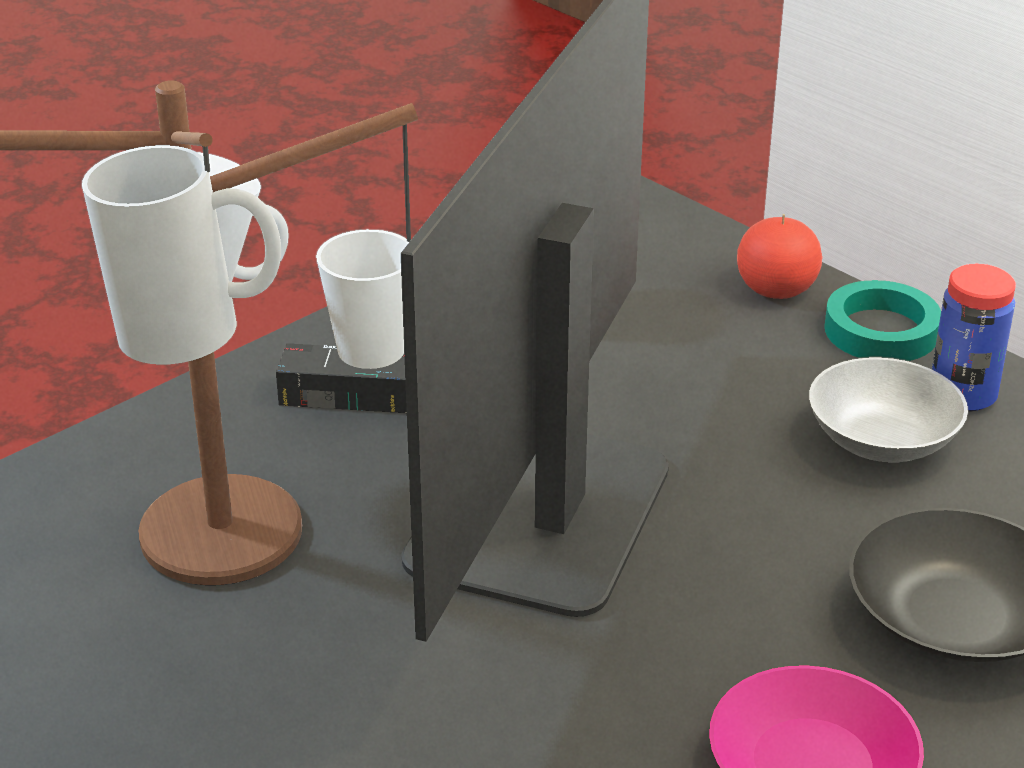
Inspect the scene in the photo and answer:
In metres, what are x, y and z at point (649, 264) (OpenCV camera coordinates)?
(0.138, -0.120, 1.827)

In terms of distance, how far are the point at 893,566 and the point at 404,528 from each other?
0.39 m

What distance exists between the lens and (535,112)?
49.51 inches

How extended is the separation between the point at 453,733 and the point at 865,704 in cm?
29.4

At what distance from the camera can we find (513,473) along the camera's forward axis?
4.547 ft

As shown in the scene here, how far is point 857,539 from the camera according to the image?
1476 mm

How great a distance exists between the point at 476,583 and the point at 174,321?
397mm

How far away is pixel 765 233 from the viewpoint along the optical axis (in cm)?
173.7

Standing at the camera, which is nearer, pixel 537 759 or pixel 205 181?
pixel 205 181

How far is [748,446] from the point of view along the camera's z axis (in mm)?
1579

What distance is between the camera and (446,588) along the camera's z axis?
1280mm

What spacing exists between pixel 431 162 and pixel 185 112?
233.4 centimetres

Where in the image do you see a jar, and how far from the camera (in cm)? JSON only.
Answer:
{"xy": [975, 331], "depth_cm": 156.7}

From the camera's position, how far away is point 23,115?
3.75m

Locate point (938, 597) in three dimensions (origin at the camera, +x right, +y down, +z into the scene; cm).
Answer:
(33.0, 16.5, 141.2)

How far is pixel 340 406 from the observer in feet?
5.32

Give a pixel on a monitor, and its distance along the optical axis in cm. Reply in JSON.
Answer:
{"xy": [530, 344], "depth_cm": 136.0}

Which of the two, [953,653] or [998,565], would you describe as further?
[998,565]

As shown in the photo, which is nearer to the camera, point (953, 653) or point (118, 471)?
point (953, 653)
